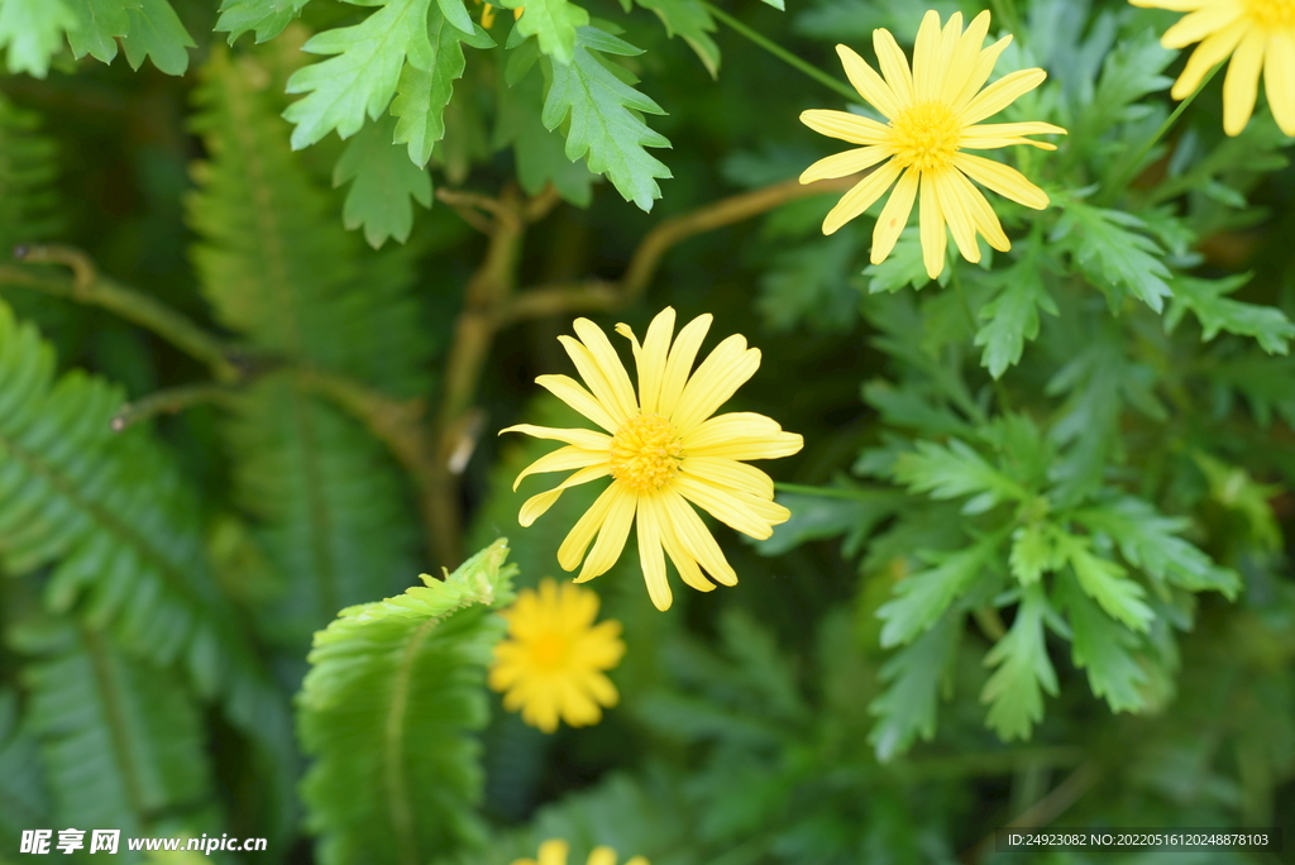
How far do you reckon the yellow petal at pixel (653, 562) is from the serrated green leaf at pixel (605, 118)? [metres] That's roughly 0.081 metres.
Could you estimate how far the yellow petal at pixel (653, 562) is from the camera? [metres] The depth is 0.206 metres.
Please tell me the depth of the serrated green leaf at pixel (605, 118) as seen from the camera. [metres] Its depth is about 0.215 metres.
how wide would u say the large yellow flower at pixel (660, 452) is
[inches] I'd put it at 2.0 inches.
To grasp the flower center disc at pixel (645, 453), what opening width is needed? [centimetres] I'd say 1.2 centimetres.
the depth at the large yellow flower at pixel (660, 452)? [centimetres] 21.2 centimetres or so.
